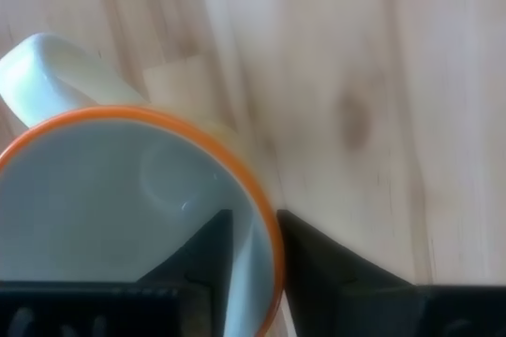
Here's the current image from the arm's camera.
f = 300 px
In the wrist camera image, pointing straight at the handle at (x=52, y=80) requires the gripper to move up.
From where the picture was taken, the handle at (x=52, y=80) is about 8.3 centimeters away.
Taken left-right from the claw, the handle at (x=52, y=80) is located 5.9 centimeters left.
